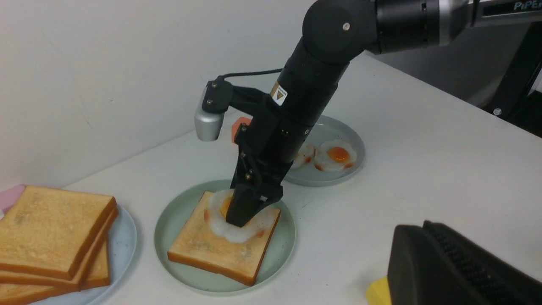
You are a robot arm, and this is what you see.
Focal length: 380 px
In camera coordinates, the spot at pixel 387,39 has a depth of 326 millimetres.
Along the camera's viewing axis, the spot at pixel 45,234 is 465 millimetres out.
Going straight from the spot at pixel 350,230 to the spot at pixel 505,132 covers 433 millimetres.
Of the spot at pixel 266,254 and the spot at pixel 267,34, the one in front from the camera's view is the spot at pixel 266,254.
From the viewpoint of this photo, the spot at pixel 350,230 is 552 millimetres away.
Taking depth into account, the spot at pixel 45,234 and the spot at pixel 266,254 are 272 millimetres apart.
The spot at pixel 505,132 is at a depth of 761 millimetres.
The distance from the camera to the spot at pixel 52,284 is 432 millimetres.
